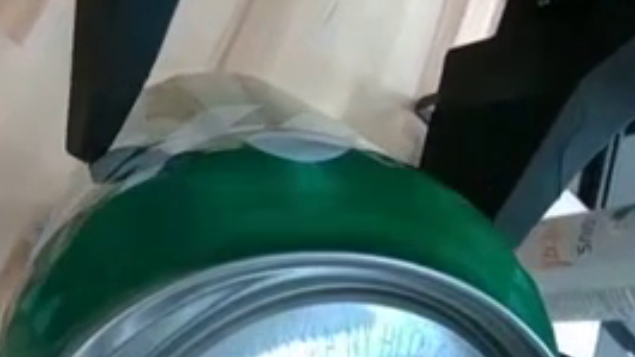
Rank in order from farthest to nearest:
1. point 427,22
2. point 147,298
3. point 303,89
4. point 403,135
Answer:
point 427,22
point 403,135
point 303,89
point 147,298

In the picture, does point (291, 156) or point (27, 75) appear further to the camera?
point (27, 75)

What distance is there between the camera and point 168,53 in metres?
0.43

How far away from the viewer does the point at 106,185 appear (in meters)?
0.09

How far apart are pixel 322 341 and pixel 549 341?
2.4 cm

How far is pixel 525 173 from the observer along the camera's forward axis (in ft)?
0.48

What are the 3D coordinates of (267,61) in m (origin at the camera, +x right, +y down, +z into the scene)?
(-0.033, -0.071, 0.484)

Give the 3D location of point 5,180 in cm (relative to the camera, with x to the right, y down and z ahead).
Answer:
(-14.7, 0.1, 35.1)

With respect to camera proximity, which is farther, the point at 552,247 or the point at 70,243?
the point at 552,247

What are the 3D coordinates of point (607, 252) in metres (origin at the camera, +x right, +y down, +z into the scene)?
(0.135, 0.036, 0.382)

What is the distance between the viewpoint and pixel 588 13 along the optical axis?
162 mm

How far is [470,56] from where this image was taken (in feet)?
0.59

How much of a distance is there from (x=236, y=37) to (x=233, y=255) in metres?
0.41

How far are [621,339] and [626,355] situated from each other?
5.4cm

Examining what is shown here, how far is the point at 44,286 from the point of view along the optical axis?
7.4cm

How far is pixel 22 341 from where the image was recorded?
0.240 ft

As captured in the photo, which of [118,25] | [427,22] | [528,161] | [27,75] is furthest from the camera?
[427,22]

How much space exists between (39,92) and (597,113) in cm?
29.1

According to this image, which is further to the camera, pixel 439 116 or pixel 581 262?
pixel 581 262

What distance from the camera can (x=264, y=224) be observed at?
0.07 metres

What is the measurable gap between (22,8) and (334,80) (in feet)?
0.70

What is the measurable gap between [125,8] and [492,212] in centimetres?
7.5

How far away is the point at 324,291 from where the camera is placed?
6.7cm
